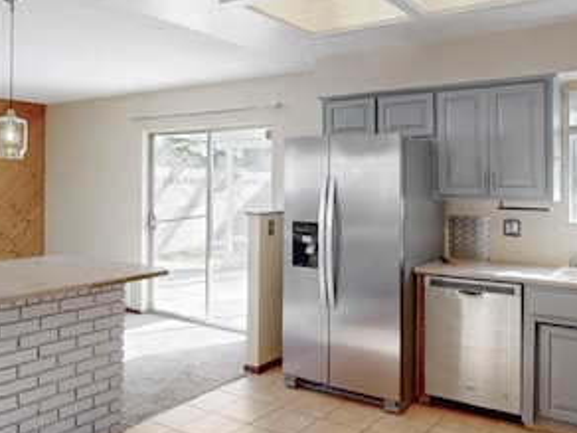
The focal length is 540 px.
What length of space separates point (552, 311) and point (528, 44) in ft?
5.50

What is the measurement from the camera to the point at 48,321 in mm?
3047

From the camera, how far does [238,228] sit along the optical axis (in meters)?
5.76

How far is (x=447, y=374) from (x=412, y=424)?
393 millimetres

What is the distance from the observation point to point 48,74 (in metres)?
5.17

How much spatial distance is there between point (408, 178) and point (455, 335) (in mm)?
1048

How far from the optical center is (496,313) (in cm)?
330

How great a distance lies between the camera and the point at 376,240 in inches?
141

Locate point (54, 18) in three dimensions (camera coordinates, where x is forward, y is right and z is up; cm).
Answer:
(349, -150, 128)

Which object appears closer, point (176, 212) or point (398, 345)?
point (398, 345)

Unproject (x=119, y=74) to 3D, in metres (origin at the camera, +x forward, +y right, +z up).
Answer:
(5.14, -1.59, 1.37)

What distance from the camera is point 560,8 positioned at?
2.91 m

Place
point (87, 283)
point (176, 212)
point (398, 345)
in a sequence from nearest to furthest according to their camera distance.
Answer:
point (87, 283)
point (398, 345)
point (176, 212)

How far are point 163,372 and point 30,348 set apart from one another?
5.19 feet

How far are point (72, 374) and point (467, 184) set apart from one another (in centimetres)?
271

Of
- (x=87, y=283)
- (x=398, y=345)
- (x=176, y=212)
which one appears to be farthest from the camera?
(x=176, y=212)

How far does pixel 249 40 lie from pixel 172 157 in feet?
9.45

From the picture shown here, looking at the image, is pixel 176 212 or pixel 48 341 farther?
pixel 176 212

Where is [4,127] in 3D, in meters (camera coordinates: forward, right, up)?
(3.03, -1.55, 0.50)

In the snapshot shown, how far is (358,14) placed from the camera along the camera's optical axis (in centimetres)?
350

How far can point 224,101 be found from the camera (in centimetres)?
552

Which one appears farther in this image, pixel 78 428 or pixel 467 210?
pixel 467 210

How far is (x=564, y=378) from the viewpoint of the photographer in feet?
10.2
